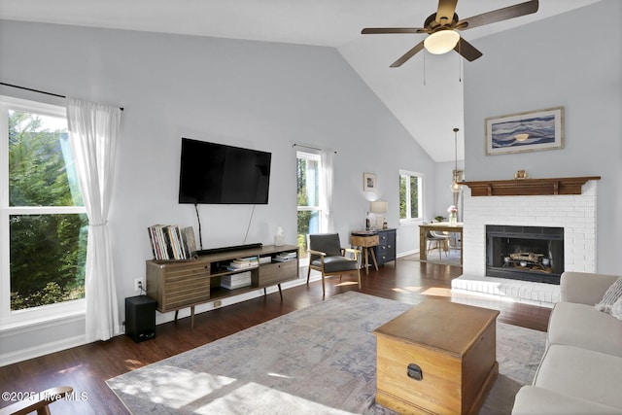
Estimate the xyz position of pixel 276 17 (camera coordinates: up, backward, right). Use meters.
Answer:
(2.16, -3.70, -0.39)

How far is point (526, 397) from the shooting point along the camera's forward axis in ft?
3.88

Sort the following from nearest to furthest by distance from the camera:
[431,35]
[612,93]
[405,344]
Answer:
[405,344] → [431,35] → [612,93]

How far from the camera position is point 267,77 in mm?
4539

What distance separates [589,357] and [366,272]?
13.8ft

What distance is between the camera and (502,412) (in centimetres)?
194

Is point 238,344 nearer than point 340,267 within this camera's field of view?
Yes

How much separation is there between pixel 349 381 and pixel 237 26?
3.76m

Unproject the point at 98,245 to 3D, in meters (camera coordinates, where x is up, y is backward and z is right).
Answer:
(-0.34, -2.92, -1.91)

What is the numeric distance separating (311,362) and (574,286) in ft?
7.35

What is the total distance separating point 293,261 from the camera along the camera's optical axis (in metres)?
4.27

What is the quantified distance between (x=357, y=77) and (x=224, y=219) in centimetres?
393

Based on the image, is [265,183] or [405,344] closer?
[405,344]

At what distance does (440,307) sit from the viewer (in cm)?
250

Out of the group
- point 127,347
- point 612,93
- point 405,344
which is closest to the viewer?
point 405,344

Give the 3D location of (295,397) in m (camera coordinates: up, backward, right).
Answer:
(-1.23, -2.09, -0.10)

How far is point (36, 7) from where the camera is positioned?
244cm

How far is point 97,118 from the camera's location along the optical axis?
117 inches

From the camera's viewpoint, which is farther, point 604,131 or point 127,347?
point 604,131

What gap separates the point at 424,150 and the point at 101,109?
25.2 feet

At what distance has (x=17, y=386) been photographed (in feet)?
7.38

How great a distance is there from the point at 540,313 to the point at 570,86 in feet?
9.83

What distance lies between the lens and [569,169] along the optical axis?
4359 mm
